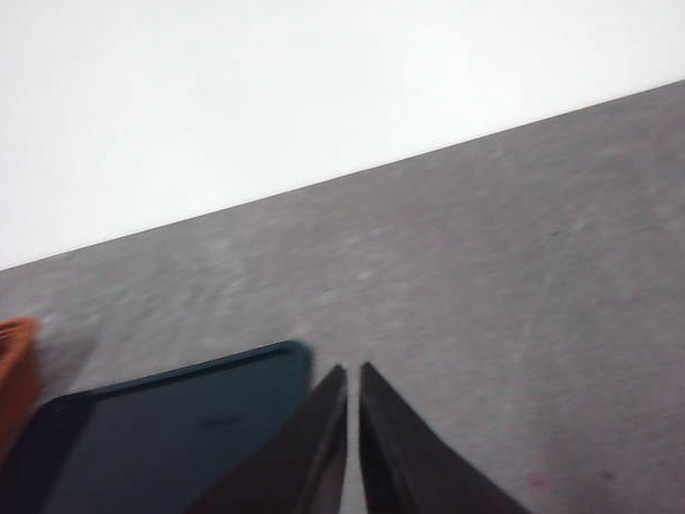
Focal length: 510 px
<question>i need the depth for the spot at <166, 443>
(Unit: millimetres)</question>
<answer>397</answer>
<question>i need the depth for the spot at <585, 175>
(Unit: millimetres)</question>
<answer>553</answer>
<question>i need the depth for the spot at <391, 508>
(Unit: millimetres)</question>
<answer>80</answer>
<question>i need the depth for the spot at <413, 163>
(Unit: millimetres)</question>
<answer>718</answer>
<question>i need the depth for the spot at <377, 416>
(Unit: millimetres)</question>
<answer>94</answer>
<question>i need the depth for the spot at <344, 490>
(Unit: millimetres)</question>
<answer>321</answer>
